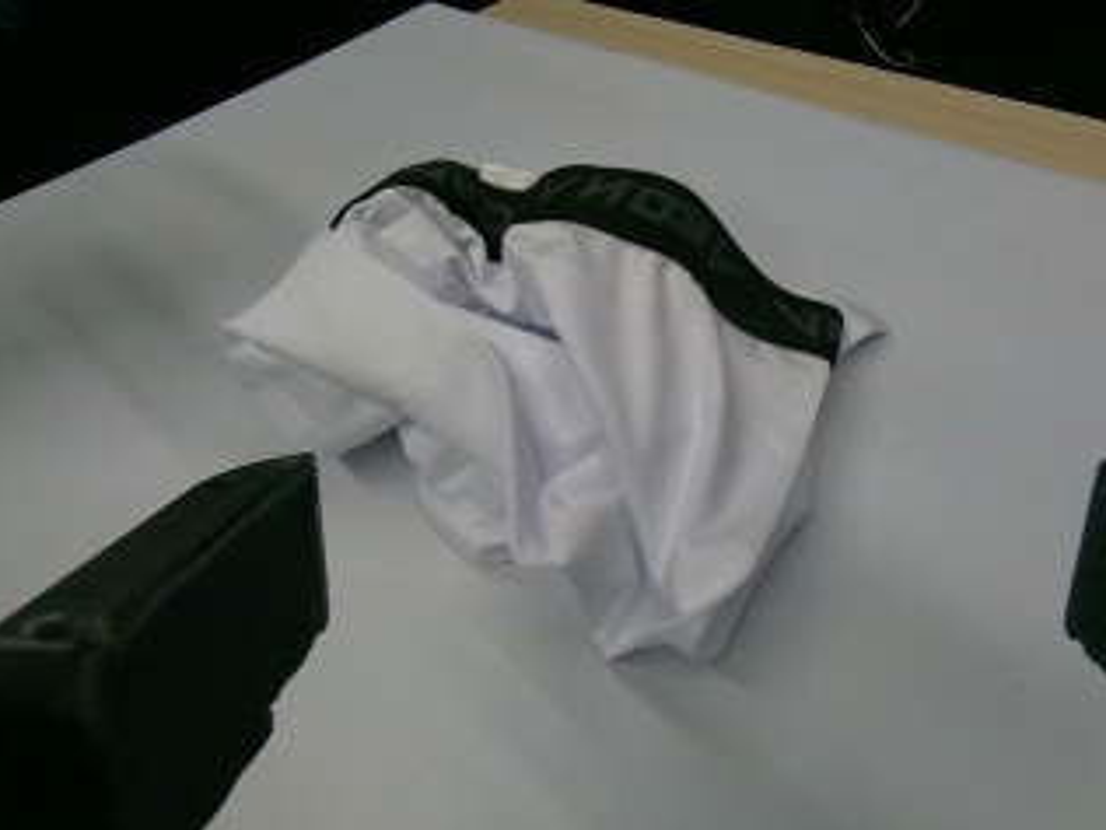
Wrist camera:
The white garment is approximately 18.8 cm in width.
